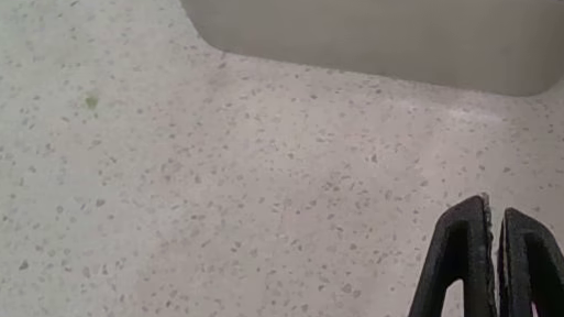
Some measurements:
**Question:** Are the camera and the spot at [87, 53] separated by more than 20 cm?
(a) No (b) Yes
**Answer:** b

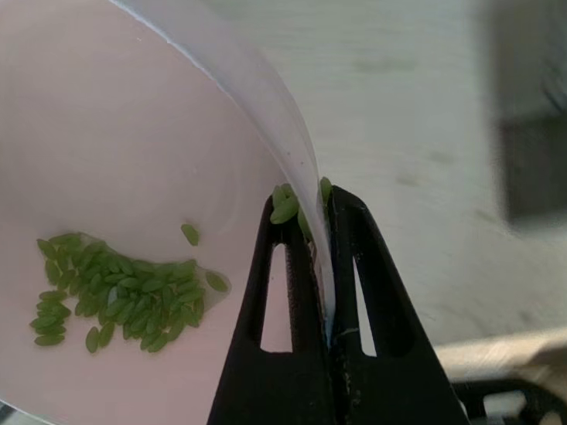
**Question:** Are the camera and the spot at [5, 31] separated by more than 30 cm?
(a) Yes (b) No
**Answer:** b

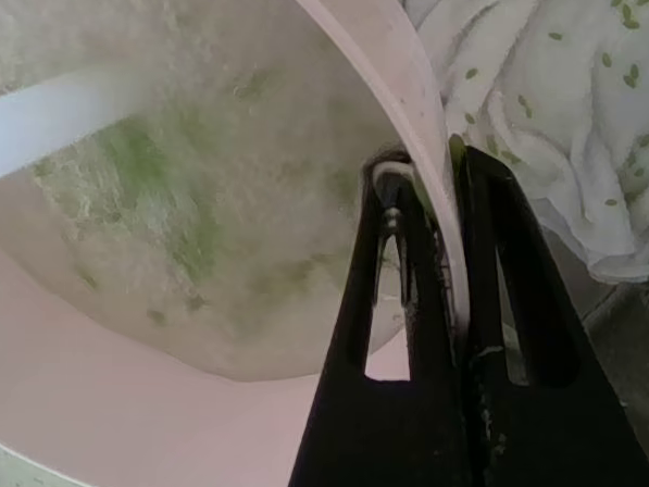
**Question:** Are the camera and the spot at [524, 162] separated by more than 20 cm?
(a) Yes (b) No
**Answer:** a

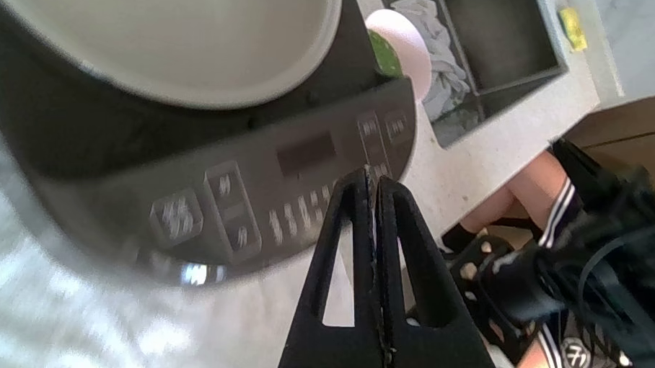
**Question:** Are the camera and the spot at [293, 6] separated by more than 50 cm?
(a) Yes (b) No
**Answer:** b

